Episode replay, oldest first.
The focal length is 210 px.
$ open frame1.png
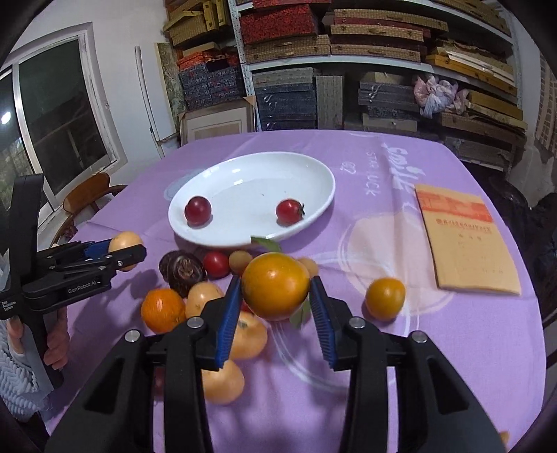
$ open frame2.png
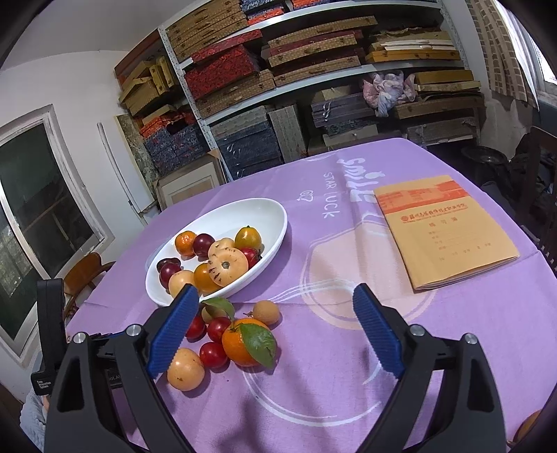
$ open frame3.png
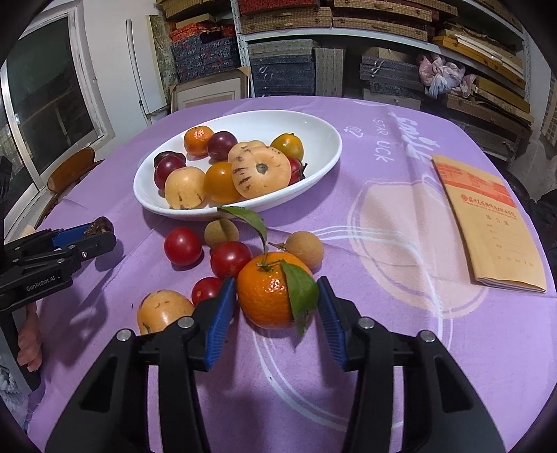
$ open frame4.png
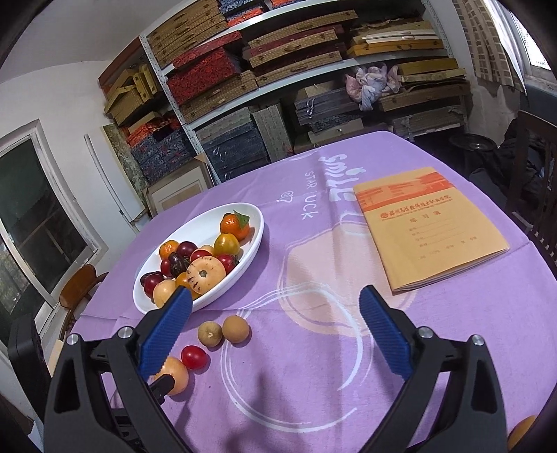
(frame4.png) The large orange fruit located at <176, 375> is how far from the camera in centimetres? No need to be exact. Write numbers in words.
Fifteen centimetres
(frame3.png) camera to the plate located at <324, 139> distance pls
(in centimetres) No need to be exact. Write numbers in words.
Twenty-four centimetres
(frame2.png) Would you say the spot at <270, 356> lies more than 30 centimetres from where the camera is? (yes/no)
No
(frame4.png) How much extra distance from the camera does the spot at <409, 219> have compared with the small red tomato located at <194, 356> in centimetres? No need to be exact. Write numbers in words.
Five centimetres
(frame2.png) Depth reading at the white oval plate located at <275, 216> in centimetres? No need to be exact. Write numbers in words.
Thirty-four centimetres
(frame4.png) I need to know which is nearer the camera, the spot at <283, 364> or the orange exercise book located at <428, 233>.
The spot at <283, 364>
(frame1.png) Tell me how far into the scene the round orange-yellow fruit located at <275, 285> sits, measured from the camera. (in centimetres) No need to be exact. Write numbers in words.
Ten centimetres
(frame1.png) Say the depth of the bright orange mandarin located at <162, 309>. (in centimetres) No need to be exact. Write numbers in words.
Seventeen centimetres
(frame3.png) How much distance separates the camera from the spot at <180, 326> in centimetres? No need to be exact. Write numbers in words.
Seven centimetres
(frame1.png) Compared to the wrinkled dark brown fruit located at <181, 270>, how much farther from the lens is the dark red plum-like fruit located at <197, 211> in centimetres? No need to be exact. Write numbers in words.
Seven centimetres
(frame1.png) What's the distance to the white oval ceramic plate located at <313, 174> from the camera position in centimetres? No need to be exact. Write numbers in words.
Thirty-four centimetres
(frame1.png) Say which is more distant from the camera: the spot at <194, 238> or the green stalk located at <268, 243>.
The spot at <194, 238>
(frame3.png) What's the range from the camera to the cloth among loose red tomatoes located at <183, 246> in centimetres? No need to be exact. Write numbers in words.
Fifteen centimetres
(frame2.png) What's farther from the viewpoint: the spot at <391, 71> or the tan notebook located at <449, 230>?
The spot at <391, 71>
